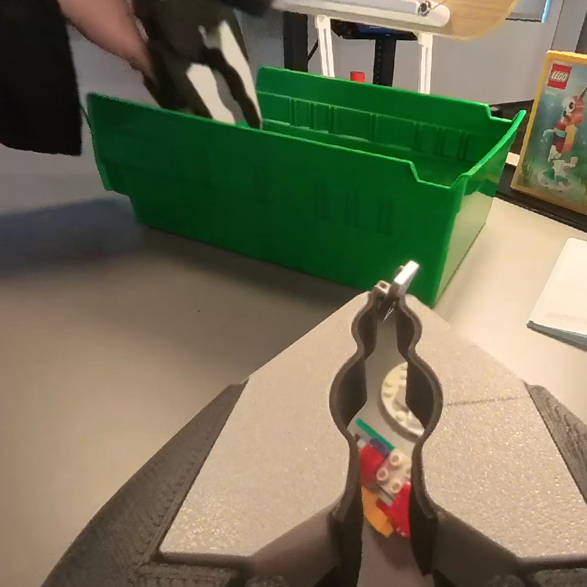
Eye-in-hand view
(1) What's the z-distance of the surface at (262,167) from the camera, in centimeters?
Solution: Somewhere near 32.4 centimeters.
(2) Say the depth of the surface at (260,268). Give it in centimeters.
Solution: Maybe 37.2 centimeters.
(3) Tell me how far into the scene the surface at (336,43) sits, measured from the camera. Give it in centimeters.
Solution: The camera is 327.7 centimeters from the surface at (336,43).
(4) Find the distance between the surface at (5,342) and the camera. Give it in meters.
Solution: The camera is 0.303 meters from the surface at (5,342).
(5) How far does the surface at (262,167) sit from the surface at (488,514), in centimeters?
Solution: Close to 28.9 centimeters.
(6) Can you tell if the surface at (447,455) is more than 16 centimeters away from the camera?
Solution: no
